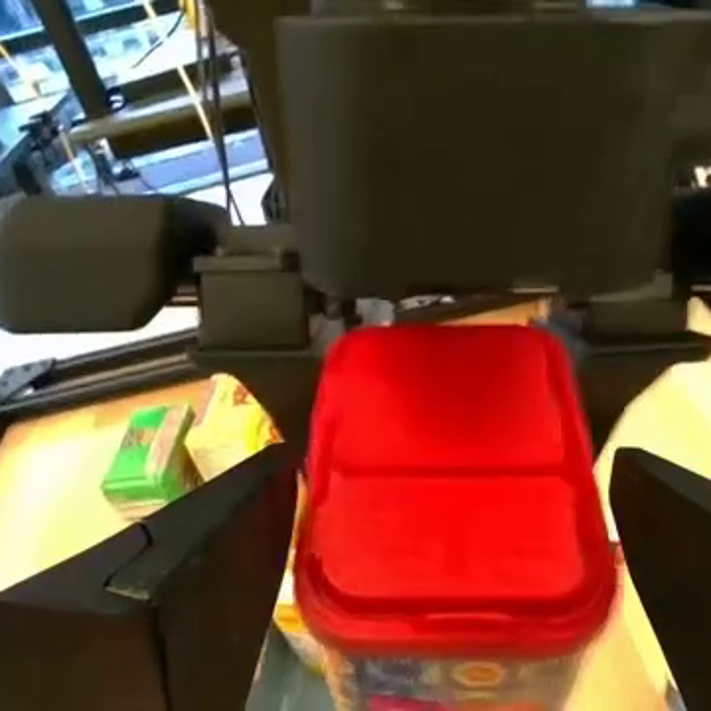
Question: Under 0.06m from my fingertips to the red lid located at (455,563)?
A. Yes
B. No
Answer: A

